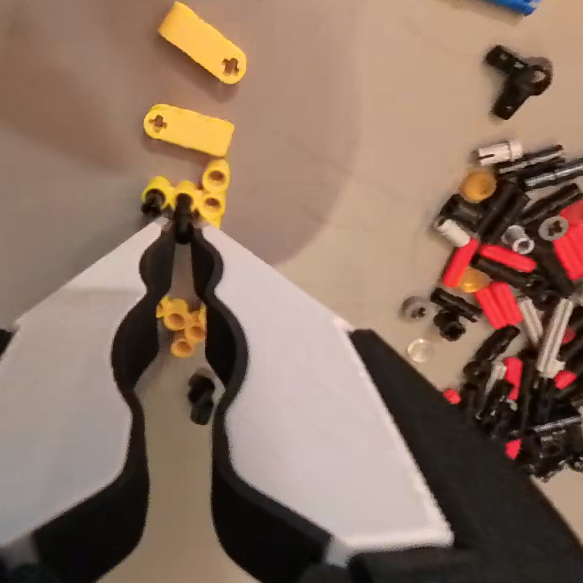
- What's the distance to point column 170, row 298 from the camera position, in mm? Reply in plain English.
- Looking through the camera, point column 170, row 298 is about 180 mm away.
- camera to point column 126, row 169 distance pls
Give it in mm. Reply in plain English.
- Along the camera's viewing axis, point column 126, row 169 is 157 mm out.
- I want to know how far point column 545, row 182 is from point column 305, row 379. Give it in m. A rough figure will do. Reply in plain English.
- The straight-line distance between point column 545, row 182 and point column 305, row 379 is 0.11 m.
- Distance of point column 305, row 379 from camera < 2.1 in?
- no
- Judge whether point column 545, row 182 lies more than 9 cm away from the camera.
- yes
